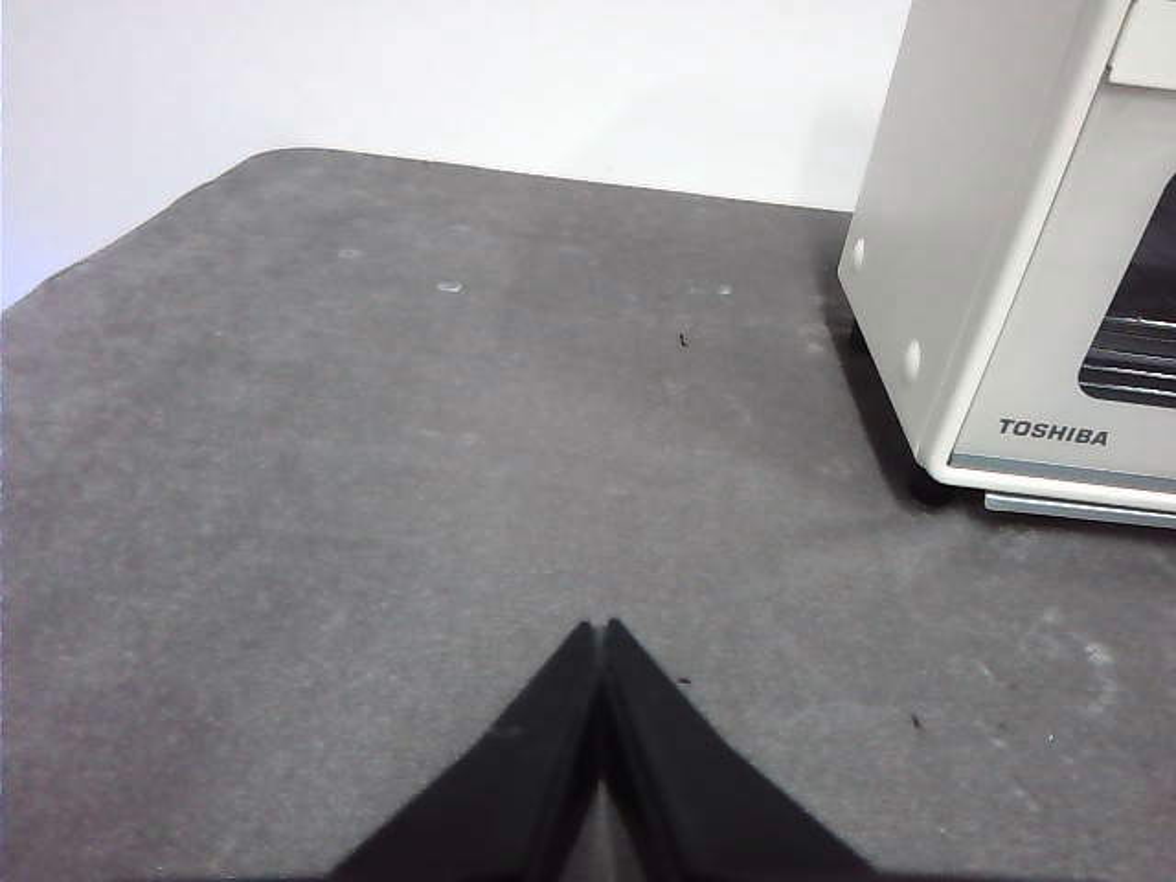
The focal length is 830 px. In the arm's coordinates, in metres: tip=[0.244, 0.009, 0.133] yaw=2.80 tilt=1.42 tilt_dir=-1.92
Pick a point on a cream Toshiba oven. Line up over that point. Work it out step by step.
Cream Toshiba oven: pixel (1006, 271)
Going straight down, the gripper lands: below the image
Offset right in the image ≈ 0.138 m
Offset up in the image ≈ 0.188 m
Image right, in the arm's axes = (cos(yaw), sin(yaw)) = (cos(2.80), sin(2.80)) = (-0.942, 0.335)
Image up, in the arm's axes = (-sin(yaw), cos(yaw)) = (-0.335, -0.942)
Move = offset right × image right + offset up × image up = 0.138 × (-0.942, 0.335) + 0.188 × (-0.335, -0.942) = (-0.193, -0.131) m
New position = tip + move = (0.244, 0.009) + (-0.193, -0.131) = (0.051, -0.122) m
Length of the move = √((-0.193)² + (-0.131)²) = 0.233 m
Lined up before moving (within 0.02 m)? 0.233 ≥ 0.02, so no
